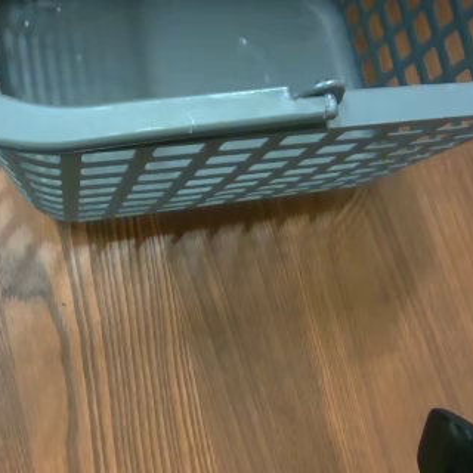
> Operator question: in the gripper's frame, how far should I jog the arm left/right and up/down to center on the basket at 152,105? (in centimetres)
left by 1.0 / up by 4.8
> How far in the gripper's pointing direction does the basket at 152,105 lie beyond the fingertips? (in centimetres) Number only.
11.0
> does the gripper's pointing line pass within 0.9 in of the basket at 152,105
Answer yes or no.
no
